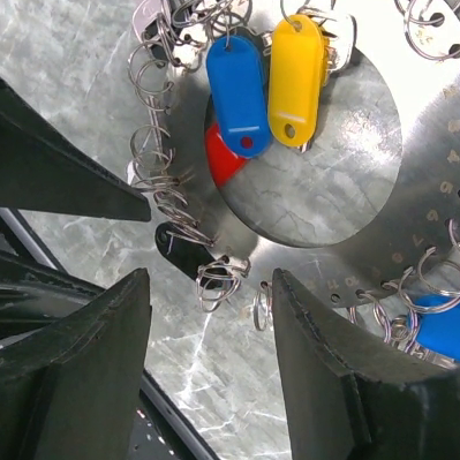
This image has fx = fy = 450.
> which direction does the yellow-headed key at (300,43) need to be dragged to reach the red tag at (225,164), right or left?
left
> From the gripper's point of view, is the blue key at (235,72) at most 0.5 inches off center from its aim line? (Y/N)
N
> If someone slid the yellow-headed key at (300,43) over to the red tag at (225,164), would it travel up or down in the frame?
down
